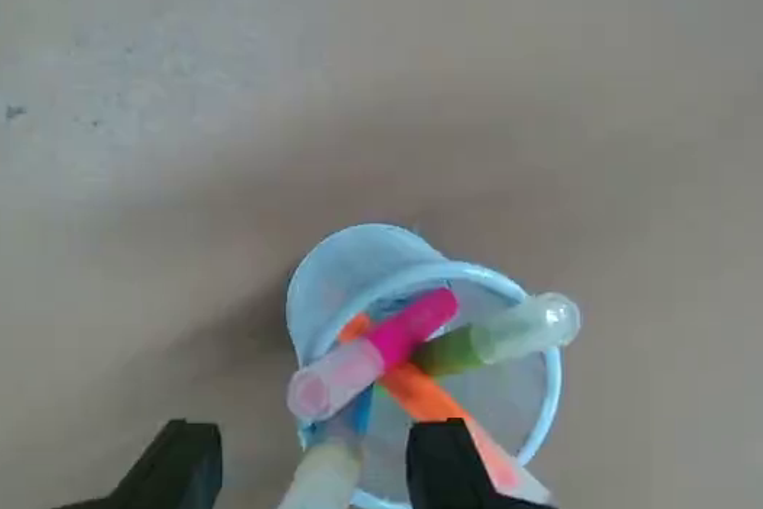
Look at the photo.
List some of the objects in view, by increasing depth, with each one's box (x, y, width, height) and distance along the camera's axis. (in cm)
pink marker: [287, 289, 171, 133]; 15.1 cm
green marker: [412, 293, 170, 84]; 16.6 cm
orange marker: [338, 313, 210, 190]; 20.3 cm

